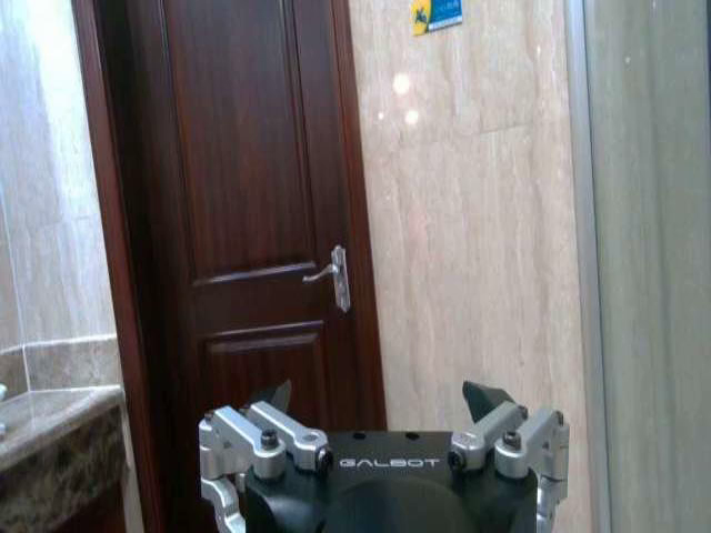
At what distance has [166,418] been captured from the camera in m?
1.18

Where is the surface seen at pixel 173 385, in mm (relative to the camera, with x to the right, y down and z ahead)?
(-631, 291, 1208)

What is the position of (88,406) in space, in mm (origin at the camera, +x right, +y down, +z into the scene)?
(-769, 288, 1006)

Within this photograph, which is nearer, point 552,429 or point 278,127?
point 552,429

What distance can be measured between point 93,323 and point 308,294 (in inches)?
27.37

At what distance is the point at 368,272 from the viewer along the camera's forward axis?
941 mm

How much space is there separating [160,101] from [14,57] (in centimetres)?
46.3

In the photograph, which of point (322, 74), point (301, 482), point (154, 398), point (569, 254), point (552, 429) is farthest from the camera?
point (154, 398)

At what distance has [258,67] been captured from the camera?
1.08 m

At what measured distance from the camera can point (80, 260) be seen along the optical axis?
1135 millimetres

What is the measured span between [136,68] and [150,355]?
0.70 m

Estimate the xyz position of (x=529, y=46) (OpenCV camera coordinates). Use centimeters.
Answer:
(40.3, -40.3, 85.6)

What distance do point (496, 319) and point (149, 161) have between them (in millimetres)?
1126

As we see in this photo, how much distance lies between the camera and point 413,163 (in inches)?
36.22

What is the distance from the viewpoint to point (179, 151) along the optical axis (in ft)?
3.77

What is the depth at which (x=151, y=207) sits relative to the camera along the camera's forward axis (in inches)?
46.46

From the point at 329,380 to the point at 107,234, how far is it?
0.75m

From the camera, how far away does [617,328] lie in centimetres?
82.1

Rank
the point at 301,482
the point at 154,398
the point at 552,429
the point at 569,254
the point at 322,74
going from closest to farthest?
the point at 301,482
the point at 552,429
the point at 569,254
the point at 322,74
the point at 154,398

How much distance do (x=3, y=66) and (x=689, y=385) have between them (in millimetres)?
2027

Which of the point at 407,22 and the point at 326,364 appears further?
the point at 326,364

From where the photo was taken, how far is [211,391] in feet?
3.89

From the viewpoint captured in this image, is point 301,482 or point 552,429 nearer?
point 301,482
